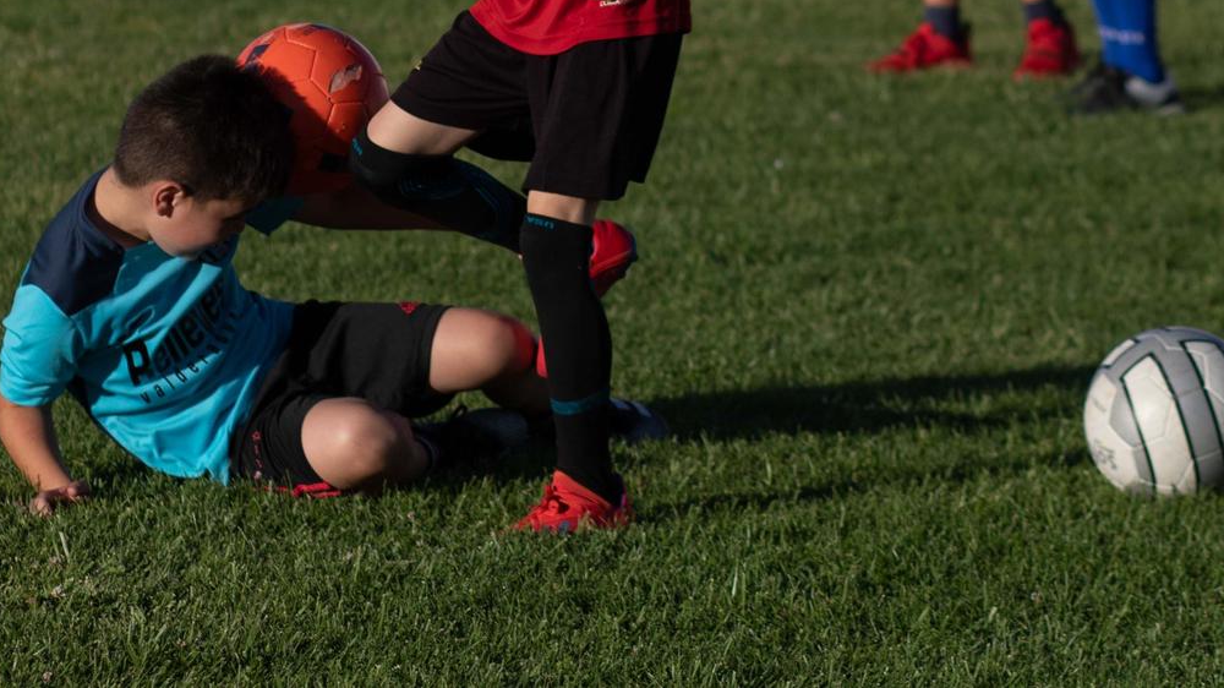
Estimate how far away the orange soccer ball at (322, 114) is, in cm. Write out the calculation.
Edges: (282, 25), (345, 184)
Real size ≈ 28.8 cm
Size in the image = √((345 - 282)² + (184 - 25)²) = 171 px
Focal length ≈ 5130 px
Distance = focal length × real size / size in the image = 5130 × 28.8 / 171 = 864.0 cm
